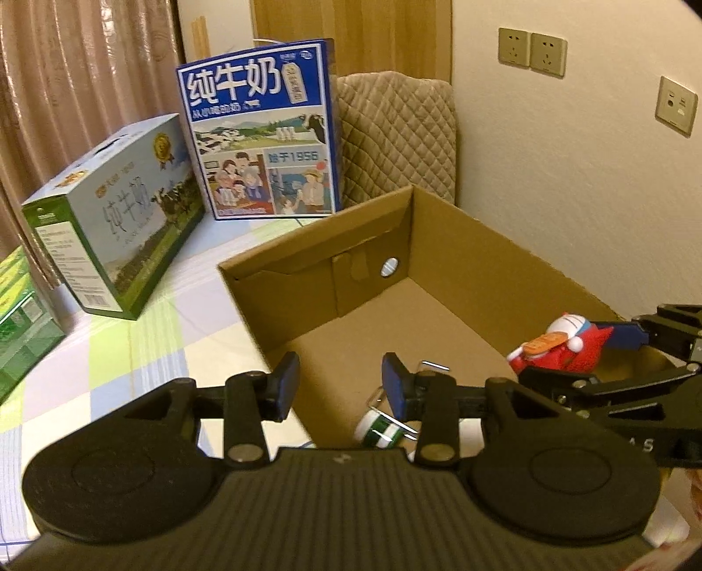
What is the distance between the camera and the spot at pixel x=307, y=375?
A) 316 millimetres
B) 632 millimetres
C) 158 millimetres
D) 79 millimetres
A)
What is the distance between the camera and the spot at pixel x=443, y=16?
A) 297 millimetres
B) 2087 millimetres
C) 1090 millimetres
D) 569 millimetres
D)
What is the distance between the camera and the spot at pixel x=276, y=551?
A) 36 millimetres
B) 26 millimetres
A)
What is the distance between the camera and the spot at pixel x=175, y=48?
A) 869 millimetres
B) 1394 millimetres
A)
What is the distance between the camera and the spot at pixel x=571, y=259?
A) 373 millimetres
B) 646 millimetres
C) 1121 millimetres
D) 215 millimetres
B)
What is the distance between the camera and the spot at pixel x=99, y=127?
A) 884 millimetres
B) 472 millimetres
C) 1656 millimetres
D) 252 millimetres
A)
Could you tell me how far apart the spot at pixel x=99, y=127 and the spot at pixel x=443, y=16 really are?
A) 5321 millimetres
B) 2532 millimetres
C) 1205 millimetres
D) 11183 millimetres
C)
Work out how far the spot at pixel x=461, y=301 is from the camera's viewpoint.
A) 701 millimetres
B) 167 millimetres
C) 342 millimetres
D) 1438 millimetres
C)
